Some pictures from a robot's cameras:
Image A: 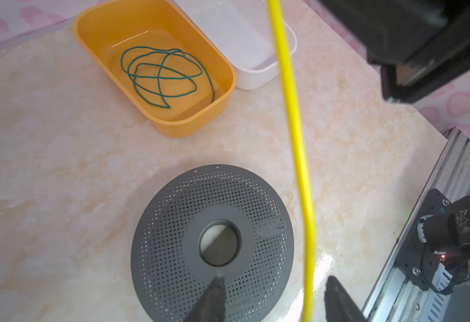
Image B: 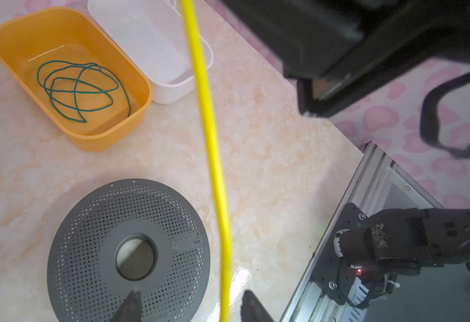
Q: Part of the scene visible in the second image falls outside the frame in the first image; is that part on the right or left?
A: right
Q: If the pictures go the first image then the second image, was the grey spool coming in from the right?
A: yes
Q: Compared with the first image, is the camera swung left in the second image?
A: no
